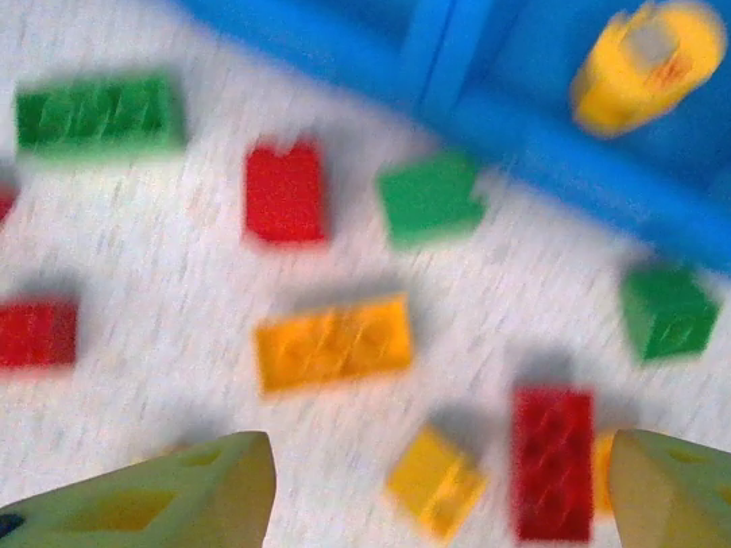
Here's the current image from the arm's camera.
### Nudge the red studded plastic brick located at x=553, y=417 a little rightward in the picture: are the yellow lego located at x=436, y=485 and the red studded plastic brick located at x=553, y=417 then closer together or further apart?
further apart

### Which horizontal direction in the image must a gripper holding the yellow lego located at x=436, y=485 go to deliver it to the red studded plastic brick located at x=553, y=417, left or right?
right

